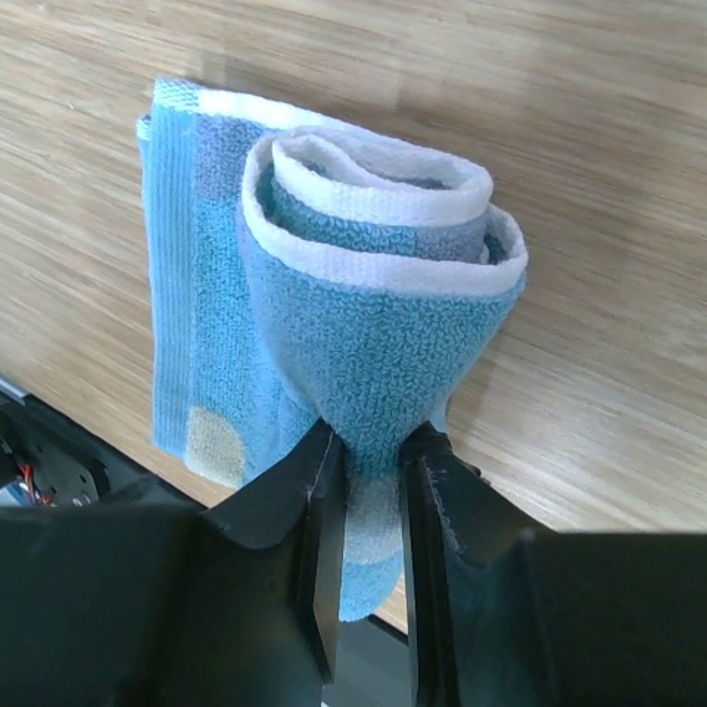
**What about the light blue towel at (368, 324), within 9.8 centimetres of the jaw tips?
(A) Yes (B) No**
A

